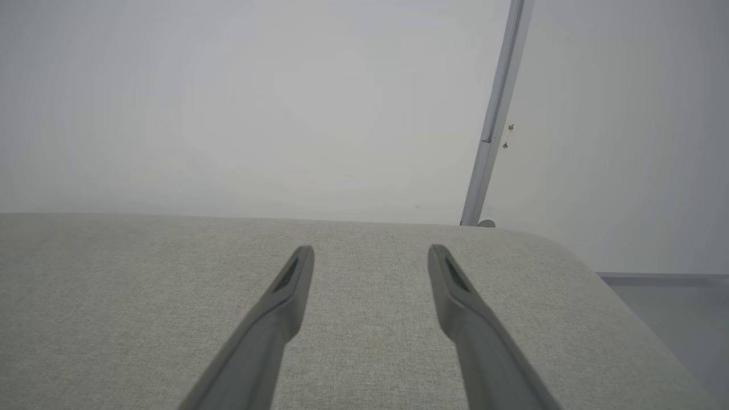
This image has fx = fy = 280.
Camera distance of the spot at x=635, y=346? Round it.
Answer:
Estimated at 11 inches.
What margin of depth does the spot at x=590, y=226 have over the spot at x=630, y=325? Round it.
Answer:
Roughly 17 inches farther from the camera.
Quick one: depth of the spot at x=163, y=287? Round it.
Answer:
The spot at x=163, y=287 sits about 12 inches away.
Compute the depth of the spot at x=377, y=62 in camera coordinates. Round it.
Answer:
Somewhere near 19 inches.
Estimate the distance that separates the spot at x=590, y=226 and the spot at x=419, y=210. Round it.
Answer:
Best guess: 19 inches.
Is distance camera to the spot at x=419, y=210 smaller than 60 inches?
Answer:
yes
